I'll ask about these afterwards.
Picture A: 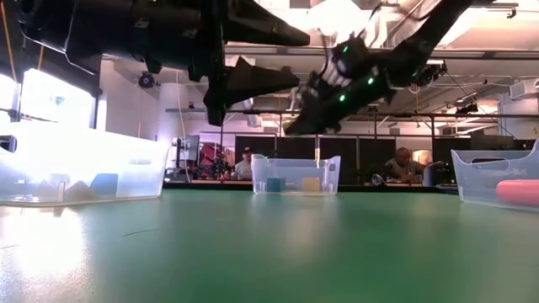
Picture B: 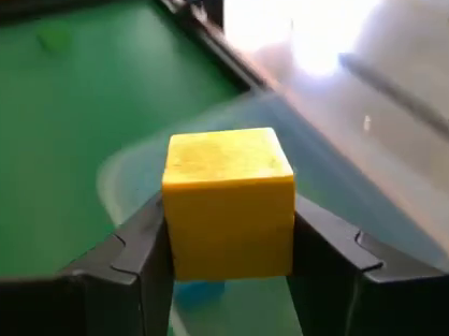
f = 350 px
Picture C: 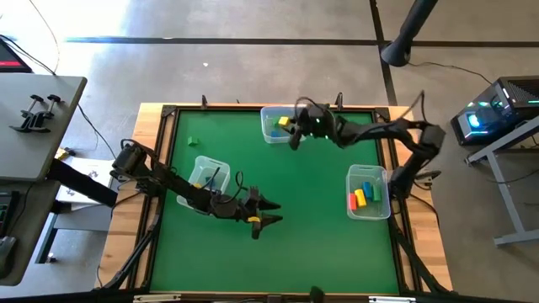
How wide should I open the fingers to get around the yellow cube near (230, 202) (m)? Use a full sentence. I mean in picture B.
Edge to edge, the yellow cube near (230, 202) spans 0.031 meters.
